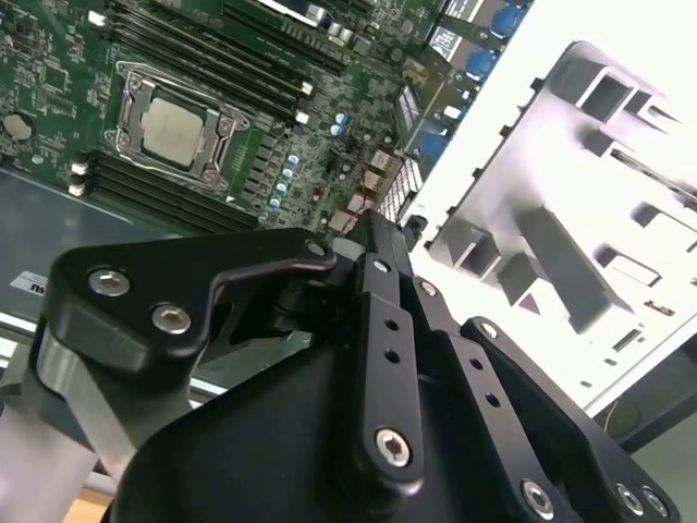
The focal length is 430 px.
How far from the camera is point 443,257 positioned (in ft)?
1.33

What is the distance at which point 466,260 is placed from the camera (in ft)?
1.23

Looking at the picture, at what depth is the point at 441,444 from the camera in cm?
7.9

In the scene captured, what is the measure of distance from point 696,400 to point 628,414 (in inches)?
9.29

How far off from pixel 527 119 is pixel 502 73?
191mm

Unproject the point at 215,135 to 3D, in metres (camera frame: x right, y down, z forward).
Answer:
(-0.101, -0.094, 0.331)

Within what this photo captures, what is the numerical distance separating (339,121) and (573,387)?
1.340 ft

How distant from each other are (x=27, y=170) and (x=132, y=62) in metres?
0.14

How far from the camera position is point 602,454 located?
8.8 cm

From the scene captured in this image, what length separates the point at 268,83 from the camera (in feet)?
1.03

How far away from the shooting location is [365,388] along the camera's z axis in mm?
73

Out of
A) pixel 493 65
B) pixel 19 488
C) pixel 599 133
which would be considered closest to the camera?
pixel 493 65

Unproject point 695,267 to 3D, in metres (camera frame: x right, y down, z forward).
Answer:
(0.333, 0.009, 0.407)

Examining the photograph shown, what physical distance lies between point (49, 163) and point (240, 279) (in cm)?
35.4

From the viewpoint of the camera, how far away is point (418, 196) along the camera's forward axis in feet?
0.64

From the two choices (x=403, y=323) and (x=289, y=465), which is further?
(x=403, y=323)

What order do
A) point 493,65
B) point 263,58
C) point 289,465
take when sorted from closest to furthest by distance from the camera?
point 289,465 → point 493,65 → point 263,58

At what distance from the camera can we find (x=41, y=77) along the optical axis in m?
0.32

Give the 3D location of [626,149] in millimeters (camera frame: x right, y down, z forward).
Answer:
(212, -82, 323)

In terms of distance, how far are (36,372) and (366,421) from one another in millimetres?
63

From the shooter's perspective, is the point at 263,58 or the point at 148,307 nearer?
the point at 148,307

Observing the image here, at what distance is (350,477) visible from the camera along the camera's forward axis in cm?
6.2

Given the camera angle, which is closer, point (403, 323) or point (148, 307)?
point (148, 307)
